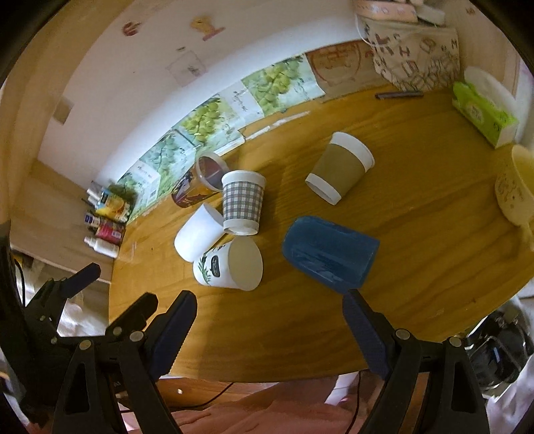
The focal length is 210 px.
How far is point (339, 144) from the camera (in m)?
0.233
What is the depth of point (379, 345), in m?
0.067
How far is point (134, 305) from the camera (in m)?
0.117
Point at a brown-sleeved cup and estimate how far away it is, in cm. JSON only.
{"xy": [345, 160], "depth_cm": 23.0}
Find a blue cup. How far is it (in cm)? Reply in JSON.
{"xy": [336, 255], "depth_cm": 19.8}
